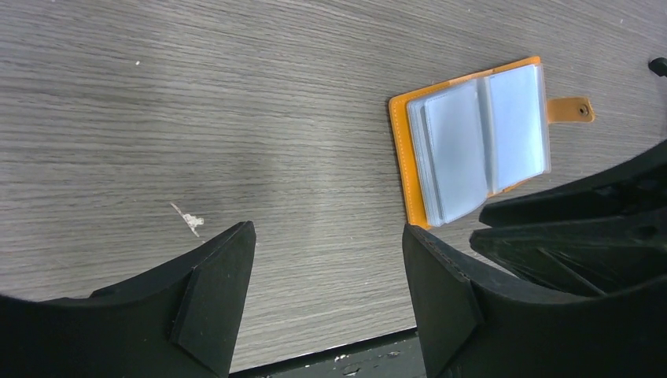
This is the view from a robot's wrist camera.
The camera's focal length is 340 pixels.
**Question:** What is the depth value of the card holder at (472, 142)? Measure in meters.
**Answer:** The camera is 0.256 meters from the card holder at (472, 142).

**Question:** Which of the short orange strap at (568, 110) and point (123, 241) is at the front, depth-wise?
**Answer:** That would be point (123, 241).

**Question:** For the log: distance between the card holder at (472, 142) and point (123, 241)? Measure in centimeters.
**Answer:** About 23.6 centimeters.

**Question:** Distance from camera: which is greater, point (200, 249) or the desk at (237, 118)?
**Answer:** The desk at (237, 118) is the more distant one.

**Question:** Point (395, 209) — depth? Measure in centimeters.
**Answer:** Its depth is about 24.9 centimeters.

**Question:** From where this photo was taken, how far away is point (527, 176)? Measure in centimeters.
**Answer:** 29.1 centimeters.

